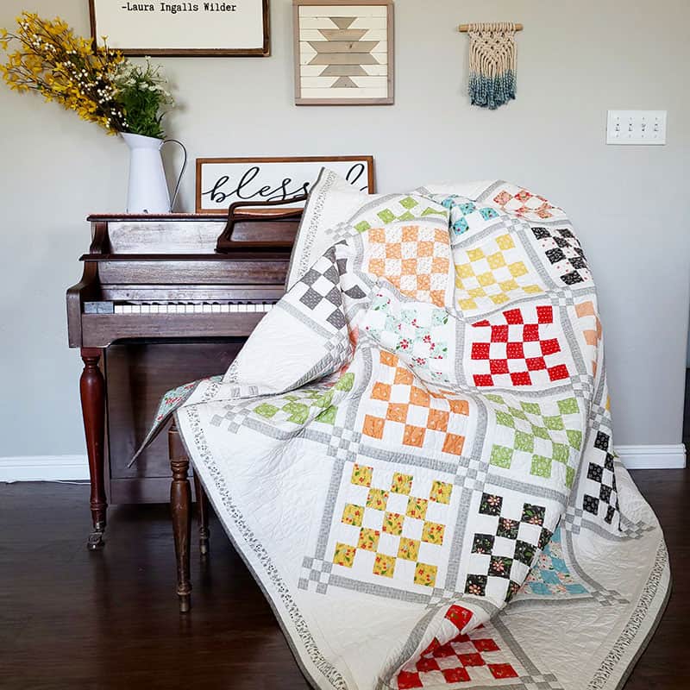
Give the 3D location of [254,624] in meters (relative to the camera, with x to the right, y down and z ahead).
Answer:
(-0.20, 0.61, 1.75)

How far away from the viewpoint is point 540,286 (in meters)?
1.96

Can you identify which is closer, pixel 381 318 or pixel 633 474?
pixel 381 318

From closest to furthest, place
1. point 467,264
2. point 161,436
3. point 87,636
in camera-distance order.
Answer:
point 87,636
point 467,264
point 161,436

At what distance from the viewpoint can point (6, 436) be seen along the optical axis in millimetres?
2766

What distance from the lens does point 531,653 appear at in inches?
59.8

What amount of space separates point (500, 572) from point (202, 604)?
69 centimetres

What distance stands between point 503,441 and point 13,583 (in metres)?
1.23

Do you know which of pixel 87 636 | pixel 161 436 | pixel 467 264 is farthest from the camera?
pixel 161 436

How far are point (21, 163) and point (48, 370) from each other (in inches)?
27.1

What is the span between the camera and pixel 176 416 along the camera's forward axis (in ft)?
5.41

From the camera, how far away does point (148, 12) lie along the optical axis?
2537 millimetres

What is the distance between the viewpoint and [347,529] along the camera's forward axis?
1632 mm

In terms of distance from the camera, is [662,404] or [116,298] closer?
[116,298]

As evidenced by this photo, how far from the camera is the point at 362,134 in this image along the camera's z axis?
267 centimetres

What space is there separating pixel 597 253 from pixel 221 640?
183 centimetres

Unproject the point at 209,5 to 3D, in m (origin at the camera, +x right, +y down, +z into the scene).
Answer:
(-0.43, -1.07, 2.54)

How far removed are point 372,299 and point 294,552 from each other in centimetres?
62

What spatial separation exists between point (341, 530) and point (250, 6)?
5.70 feet

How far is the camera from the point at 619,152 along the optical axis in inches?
107

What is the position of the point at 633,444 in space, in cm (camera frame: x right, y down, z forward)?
(103, 36, 289)

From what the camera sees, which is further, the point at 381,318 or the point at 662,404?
the point at 662,404

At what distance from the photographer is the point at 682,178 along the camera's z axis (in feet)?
9.01
